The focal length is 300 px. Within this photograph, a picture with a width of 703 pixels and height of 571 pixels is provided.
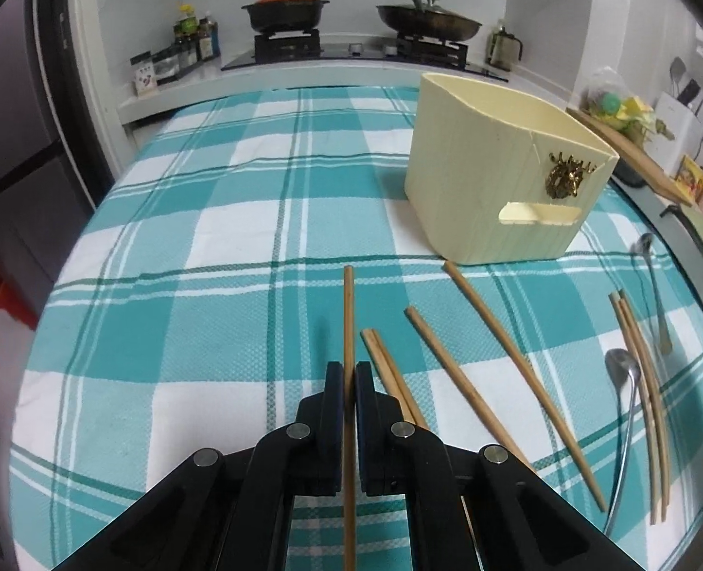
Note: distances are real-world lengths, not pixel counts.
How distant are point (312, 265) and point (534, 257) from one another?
7.77 inches

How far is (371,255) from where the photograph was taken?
235 millimetres

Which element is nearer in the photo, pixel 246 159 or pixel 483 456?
pixel 483 456

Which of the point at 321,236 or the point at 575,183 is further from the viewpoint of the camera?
the point at 321,236

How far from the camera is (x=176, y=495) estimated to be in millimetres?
48

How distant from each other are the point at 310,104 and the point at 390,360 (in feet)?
1.573

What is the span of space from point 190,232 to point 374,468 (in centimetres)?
25.6

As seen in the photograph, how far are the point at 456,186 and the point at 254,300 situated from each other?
16.3 centimetres

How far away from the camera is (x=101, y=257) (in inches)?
8.84

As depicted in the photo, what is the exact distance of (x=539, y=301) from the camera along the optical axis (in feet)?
0.703

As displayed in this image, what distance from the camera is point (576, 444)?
13.7 cm

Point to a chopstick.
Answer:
(349, 312)

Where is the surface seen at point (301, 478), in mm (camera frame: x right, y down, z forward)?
(-13, 49, 64)

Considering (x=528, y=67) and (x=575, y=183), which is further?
(x=528, y=67)

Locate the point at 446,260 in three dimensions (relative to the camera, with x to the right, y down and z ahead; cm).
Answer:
(7.7, -2.1, 23.7)

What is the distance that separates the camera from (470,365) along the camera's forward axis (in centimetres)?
17.9

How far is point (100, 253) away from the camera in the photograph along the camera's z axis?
228mm

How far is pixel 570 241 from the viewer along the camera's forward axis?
0.231 m
